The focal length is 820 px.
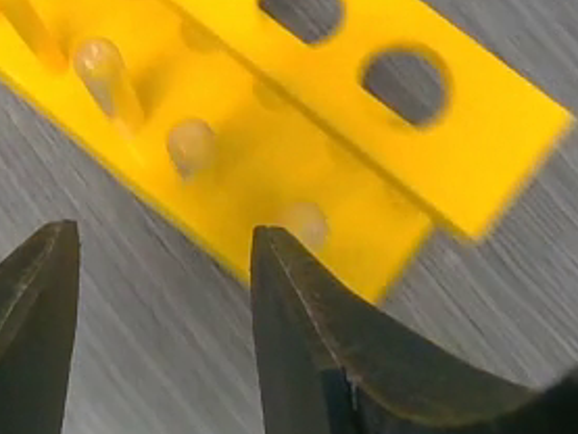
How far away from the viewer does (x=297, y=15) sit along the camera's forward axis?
0.958 ft

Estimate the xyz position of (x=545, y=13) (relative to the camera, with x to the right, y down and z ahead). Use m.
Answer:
(0.091, -0.073, 0.301)

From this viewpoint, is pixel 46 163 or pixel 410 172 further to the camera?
pixel 46 163

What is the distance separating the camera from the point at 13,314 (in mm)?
97

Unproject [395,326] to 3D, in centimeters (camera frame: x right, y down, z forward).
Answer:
(1.2, 1.2, 9.9)

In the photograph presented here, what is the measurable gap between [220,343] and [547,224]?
0.12 m

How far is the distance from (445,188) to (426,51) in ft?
0.11

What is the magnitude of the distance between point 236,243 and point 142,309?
0.133 feet

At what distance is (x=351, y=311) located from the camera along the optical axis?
0.337ft

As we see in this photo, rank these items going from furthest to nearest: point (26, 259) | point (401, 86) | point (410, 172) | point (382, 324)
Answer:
1. point (401, 86)
2. point (410, 172)
3. point (26, 259)
4. point (382, 324)

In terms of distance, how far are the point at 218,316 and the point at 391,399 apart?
0.21 meters

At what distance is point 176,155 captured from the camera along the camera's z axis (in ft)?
0.66

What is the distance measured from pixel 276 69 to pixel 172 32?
0.09 m

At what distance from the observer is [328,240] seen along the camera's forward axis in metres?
0.27

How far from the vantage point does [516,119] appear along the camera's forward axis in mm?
199

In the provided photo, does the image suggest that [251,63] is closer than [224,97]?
Yes

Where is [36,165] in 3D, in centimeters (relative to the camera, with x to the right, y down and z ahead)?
(-8.8, -1.8, 27.9)

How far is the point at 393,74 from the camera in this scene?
0.29 meters

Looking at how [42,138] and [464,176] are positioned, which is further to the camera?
[42,138]

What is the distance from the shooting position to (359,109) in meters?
0.20

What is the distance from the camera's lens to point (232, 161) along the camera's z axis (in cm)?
27.1

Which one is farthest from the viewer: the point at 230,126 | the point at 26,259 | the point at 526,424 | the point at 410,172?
the point at 230,126

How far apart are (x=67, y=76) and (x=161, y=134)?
0.126 ft
